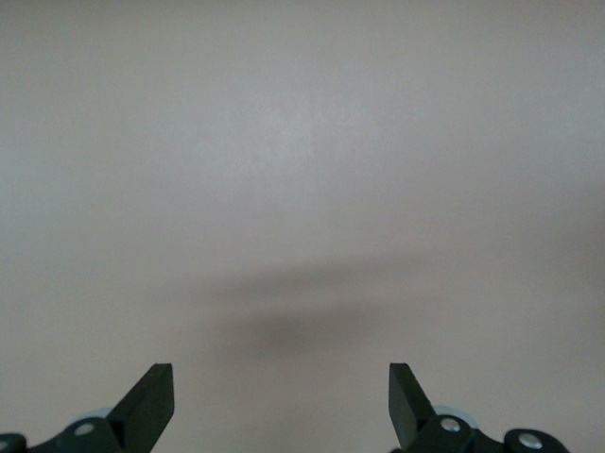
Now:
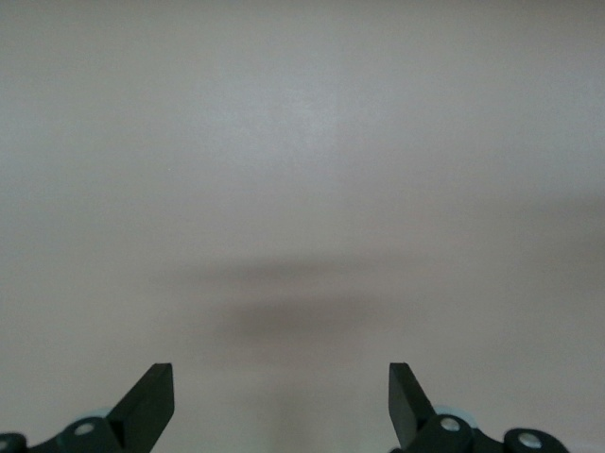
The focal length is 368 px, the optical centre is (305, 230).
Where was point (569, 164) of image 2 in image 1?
[584, 158]
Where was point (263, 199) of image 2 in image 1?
[233, 222]
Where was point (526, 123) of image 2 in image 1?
[530, 114]
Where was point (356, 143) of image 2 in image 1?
[336, 151]
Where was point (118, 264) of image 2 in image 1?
[72, 307]
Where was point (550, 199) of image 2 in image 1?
[566, 200]
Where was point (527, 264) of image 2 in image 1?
[545, 277]
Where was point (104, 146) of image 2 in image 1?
[47, 173]
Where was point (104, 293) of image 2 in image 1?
[58, 342]
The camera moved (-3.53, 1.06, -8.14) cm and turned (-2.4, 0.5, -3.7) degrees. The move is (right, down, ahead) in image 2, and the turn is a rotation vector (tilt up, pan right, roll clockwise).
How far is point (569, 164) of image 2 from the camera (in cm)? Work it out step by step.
Same point in image 1: (584, 158)
Lens distortion: small
Without the rotation = (584, 158) rotated by (2.4, -0.5, 3.7) degrees = (586, 161)
Disparity in x = 586 - 569 = 17 px
Pixels from centre = 586 - 305 = 281 px
Depth = (focal length * move right - pixels from centre * move ahead) / disparity = (368 * (-3.53) - 281 * (-8.14)) / 17 = (-1299.04 - (-2287.34)) / 17 = 988.3 / 17 = 58.1 cm
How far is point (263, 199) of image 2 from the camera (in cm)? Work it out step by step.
Same point in image 1: (233, 222)
Lens distortion: small
Without the rotation = (233, 222) rotated by (2.4, -0.5, 3.7) degrees = (231, 202)
Disparity in x = 231 - 263 = -32 px
Pixels from centre = 231 - 305 = -74 px
Depth = (focal length * move right - pixels from centre * move ahead) / disparity = (368 * (-3.53) - (-74) * (-8.14)) / (-32) = (-1299.04 - 602.36) / (-32) = -1901.4 / (-32) = 59.4 cm
